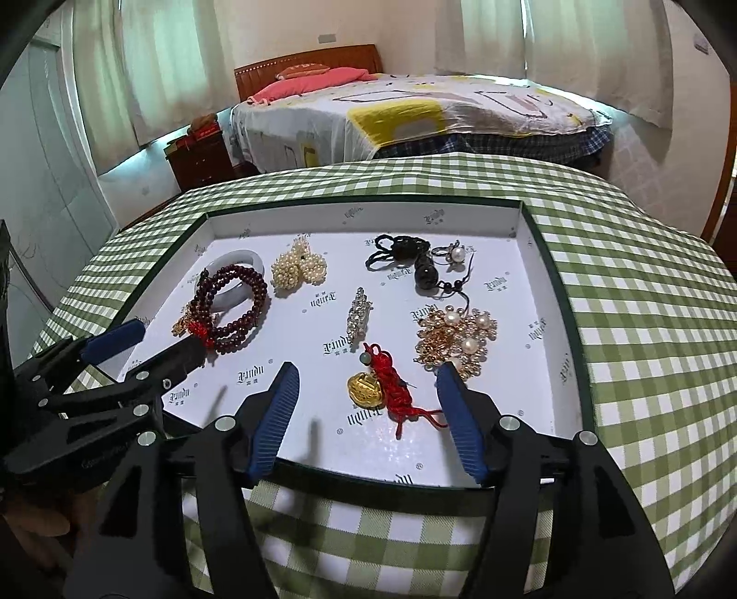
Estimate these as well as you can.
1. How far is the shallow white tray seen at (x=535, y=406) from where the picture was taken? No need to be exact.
roughly 12 centimeters
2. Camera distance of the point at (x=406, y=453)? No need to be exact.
roughly 12 centimeters
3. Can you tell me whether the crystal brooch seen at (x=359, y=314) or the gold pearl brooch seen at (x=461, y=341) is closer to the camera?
the gold pearl brooch
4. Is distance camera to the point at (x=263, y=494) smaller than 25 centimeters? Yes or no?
yes
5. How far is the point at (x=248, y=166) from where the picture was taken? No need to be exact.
roughly 196 centimeters
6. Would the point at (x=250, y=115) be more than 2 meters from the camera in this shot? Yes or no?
no
